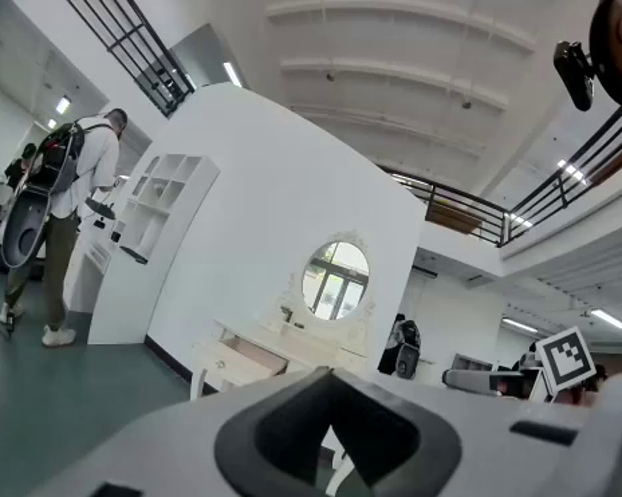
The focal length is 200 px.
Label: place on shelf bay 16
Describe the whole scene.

A large indoor space with white walls, a green floor and railed upper levels is seen through a wide-angle camera. A white vanity stands against a partition, with a white shelf unit to its left. A person wearing a backpack stands at the left, and part of a gripper fills the bottom of the view.

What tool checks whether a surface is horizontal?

A spirit level

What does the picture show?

A wide-angle view of a bright indoor hall with white furniture, a few people, and a gripper in the foreground.

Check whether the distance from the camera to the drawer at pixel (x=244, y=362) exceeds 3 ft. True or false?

false

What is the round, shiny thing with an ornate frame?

It is a mirror on a white vanity table.

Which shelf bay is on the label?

Bay 16

